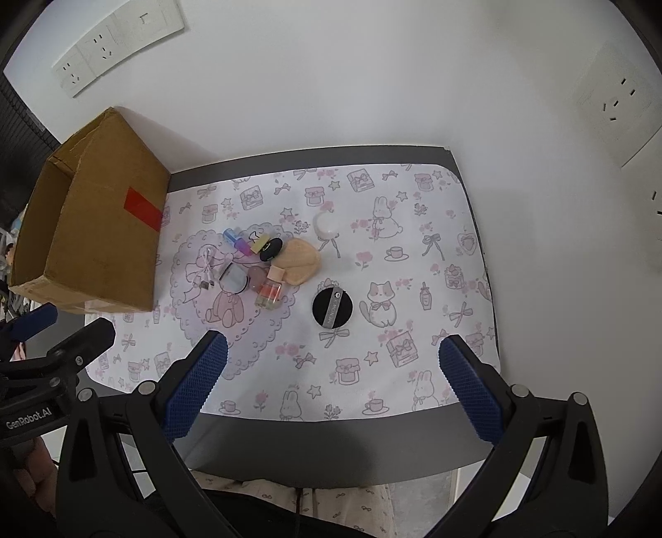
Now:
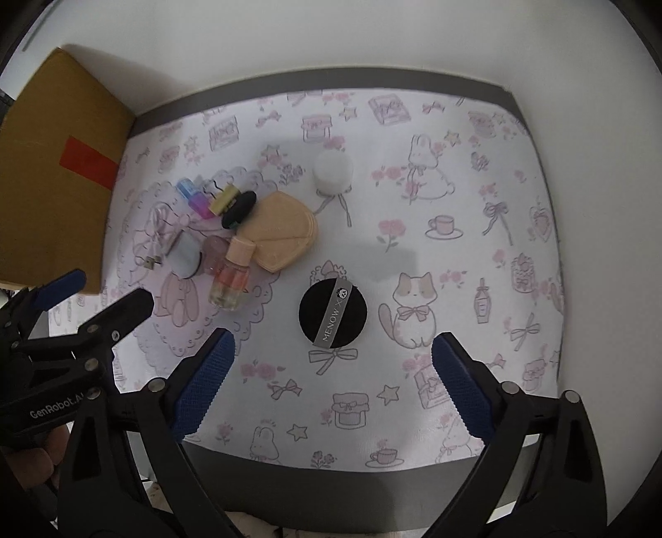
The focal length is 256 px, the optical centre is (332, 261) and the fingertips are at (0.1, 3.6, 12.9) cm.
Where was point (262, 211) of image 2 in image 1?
[287, 250]
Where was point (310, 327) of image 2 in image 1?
[319, 318]
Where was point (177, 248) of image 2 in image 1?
[228, 274]
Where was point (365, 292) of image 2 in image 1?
[350, 294]
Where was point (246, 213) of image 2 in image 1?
[277, 251]
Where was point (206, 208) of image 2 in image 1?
[248, 249]
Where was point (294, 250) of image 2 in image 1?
[309, 272]
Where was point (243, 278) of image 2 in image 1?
[276, 292]
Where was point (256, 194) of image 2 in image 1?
[282, 240]
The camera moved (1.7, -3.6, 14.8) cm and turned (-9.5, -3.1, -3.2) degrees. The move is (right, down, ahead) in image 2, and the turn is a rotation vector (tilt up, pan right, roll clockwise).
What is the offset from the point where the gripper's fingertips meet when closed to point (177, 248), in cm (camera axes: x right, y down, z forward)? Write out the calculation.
Same point in image 1: (228, 274)
Lens distortion: too large to triangulate
Depth by eye: about 21.3 cm
Right of the camera: about -15.0 cm
Down from the camera: about -1.2 cm
From the fingertips = (right, down, depth) - fingertips = (-15.0, -1.2, 21.3) - (0.1, 3.6, 12.9) = (-15.1, -4.8, 8.4) cm
Would the fingertips close on that exact spot? no
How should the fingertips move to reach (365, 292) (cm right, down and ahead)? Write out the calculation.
Same point in image 1: (350, 294)
Lens distortion: small
With the camera's turn undone = (350, 294) rotated by (9.5, 3.1, 3.2) degrees = (363, 253)
Disparity in y = 253 - 292 = -39 px
Pixels from centre = 253 - 261 = -8 px
Depth = (focal length * move down - pixels from centre * move ahead) / disparity = (256 * (-3.6) - (-8) * 14.8) / (-39) = (-921.6 - (-118.4)) / (-39) = -803.2 / (-39) = 20.6 cm
Right of the camera = (x - centre x) * depth / focal length = (365 - 332) * 20.6 / 256 = 2.7 cm
Down from the camera = (y - centre y) * depth / focal length = (292 - 261) * 20.6 / 256 = 2.5 cm
From the fingertips = (right, down, depth) - fingertips = (2.7, 2.5, 20.6) - (0.1, 3.6, 12.9) = (2.6, -1.1, 7.7) cm
Would the fingertips close on that exact spot? no
